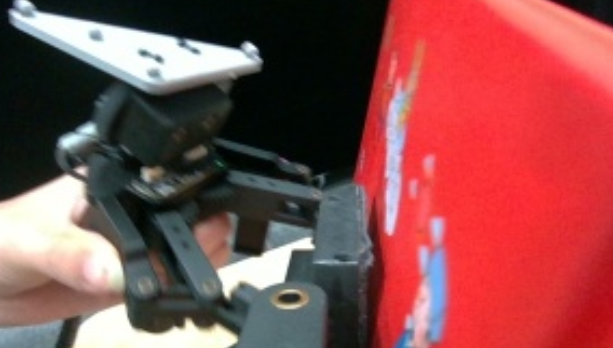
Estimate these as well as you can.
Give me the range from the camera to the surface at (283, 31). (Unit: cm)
123
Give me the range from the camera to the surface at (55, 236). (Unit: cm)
21
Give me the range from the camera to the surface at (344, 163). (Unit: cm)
155
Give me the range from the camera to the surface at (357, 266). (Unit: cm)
9
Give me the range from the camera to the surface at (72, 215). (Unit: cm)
22
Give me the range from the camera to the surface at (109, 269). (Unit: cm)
19
